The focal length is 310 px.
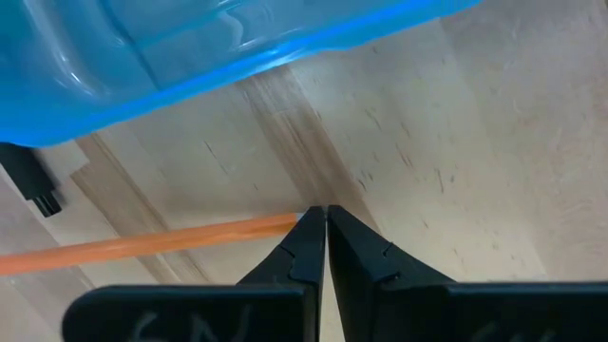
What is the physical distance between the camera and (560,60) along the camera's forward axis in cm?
8.6

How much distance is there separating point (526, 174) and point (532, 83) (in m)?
0.028

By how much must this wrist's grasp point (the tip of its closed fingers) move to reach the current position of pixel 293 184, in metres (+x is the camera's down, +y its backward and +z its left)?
(-0.014, -0.002, 0.014)

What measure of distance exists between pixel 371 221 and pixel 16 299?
18.0cm

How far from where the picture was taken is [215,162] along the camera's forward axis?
0.369 ft

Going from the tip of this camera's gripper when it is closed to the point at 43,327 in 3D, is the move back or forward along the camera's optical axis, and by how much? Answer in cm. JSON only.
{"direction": "forward", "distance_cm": 5.0}

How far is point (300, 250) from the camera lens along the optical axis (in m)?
0.072

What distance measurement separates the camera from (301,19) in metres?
0.091

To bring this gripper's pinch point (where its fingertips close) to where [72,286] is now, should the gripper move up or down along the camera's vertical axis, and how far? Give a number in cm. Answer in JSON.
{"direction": "down", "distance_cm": 3.6}

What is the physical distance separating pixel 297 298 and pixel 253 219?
0.087 metres

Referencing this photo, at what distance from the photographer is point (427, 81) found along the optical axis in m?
0.093

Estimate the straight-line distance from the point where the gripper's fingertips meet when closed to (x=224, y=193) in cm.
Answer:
4.2

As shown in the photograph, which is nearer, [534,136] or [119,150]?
[534,136]

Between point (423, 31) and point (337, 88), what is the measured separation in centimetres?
2.9

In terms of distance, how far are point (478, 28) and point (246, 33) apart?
6.7 cm

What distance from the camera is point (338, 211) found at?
0.328 feet

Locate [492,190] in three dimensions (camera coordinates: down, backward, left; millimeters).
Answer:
(6, -101, -62)

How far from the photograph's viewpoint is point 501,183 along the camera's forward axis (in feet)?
0.328

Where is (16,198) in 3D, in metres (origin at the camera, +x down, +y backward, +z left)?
(0.012, -0.132, 0.123)

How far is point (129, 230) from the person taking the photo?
12.9 cm

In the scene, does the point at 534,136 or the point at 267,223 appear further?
the point at 267,223

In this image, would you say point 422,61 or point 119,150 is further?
point 119,150

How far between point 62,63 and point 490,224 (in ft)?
0.495

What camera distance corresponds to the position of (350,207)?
111mm

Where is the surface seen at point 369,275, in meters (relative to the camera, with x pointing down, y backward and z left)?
(0.022, -0.064, -0.014)
